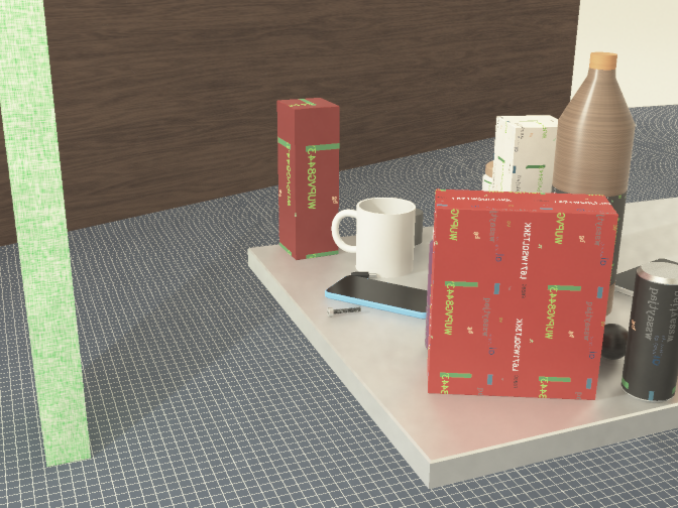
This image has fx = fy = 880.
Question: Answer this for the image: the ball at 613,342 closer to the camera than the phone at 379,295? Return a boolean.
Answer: True

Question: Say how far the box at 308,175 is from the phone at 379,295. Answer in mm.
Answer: distance from the box at 308,175 to the phone at 379,295 is roughly 210 millimeters

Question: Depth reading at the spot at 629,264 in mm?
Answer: The spot at 629,264 sits 1225 millimeters from the camera.

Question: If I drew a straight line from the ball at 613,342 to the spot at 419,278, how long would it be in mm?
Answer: In the real scene, the ball at 613,342 and the spot at 419,278 are separated by 312 millimeters, point to point.

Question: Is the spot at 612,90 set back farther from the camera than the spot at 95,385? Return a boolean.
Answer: False

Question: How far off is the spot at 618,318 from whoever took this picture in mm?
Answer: The picture puts the spot at 618,318 at a depth of 1053 millimeters.

